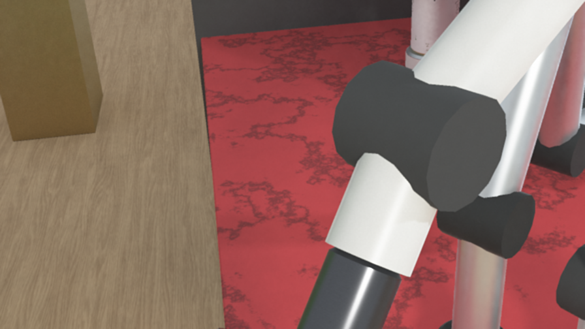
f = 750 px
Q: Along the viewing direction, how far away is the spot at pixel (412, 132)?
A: About 0.356 m.
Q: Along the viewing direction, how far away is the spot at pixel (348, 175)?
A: About 0.969 m.
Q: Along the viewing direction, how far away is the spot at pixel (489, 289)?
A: About 0.596 m.
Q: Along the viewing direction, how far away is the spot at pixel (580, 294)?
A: About 0.580 m.
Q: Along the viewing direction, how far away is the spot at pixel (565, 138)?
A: About 0.703 m.
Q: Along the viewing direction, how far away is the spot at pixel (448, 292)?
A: About 0.758 m.
